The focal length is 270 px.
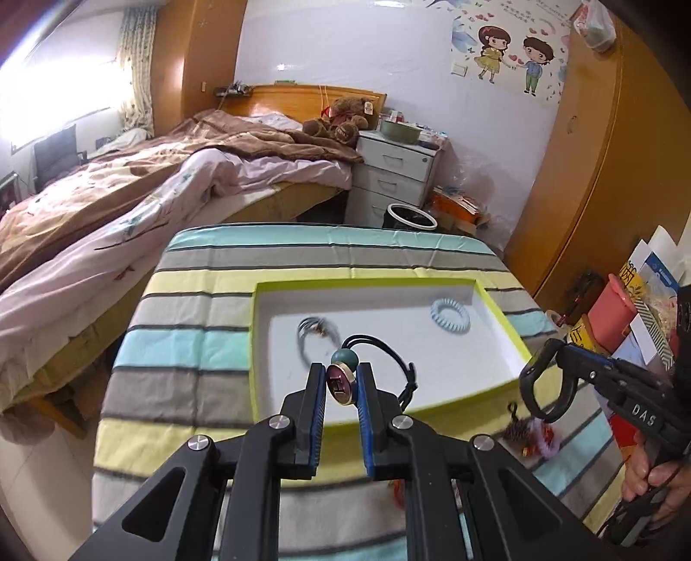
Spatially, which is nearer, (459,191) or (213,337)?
(213,337)

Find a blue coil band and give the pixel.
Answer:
(450,316)

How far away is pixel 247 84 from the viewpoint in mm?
1557

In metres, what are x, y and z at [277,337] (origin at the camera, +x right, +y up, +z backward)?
(-0.064, -0.034, -0.251)

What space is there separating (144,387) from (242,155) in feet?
2.977

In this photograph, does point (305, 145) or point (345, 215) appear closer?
point (305, 145)

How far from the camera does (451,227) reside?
1431 millimetres

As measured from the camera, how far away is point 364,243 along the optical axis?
407 mm

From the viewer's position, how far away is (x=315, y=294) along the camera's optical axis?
0.932 ft

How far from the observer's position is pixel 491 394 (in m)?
0.220

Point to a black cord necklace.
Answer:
(399, 365)

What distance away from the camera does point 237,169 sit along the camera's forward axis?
2.479 feet

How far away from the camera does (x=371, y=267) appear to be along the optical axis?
365 mm

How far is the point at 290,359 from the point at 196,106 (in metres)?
2.415

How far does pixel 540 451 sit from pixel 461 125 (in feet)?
5.608

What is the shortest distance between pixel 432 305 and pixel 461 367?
0.287ft

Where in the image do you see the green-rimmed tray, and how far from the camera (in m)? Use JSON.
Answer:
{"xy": [362, 283], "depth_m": 0.292}

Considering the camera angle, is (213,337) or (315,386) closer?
(315,386)

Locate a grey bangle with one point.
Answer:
(311, 334)

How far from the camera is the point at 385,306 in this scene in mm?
307

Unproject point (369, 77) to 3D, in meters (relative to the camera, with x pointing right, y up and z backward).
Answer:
(0.181, 1.506, -1.293)
